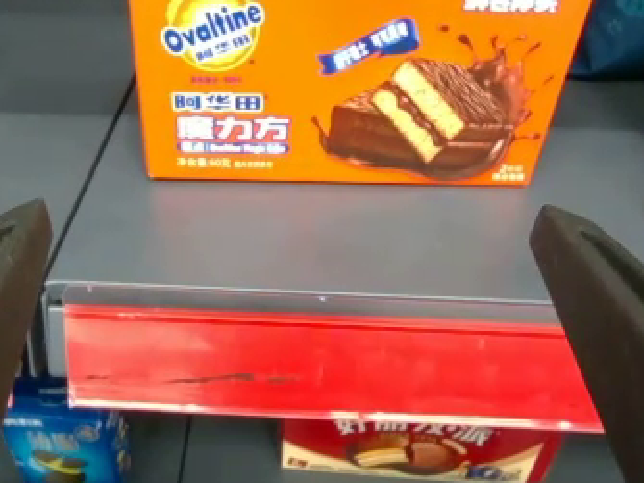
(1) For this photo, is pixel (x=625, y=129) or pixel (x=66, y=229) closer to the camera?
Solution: Going with pixel (x=66, y=229).
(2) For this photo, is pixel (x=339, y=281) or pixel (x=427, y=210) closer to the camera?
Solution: Going with pixel (x=339, y=281).
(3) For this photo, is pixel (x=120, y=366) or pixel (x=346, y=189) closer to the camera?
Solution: Going with pixel (x=120, y=366).
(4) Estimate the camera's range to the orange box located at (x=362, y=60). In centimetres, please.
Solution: Approximately 26.7 centimeters.
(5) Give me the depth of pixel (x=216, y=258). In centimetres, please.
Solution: About 25.2 centimeters from the camera.
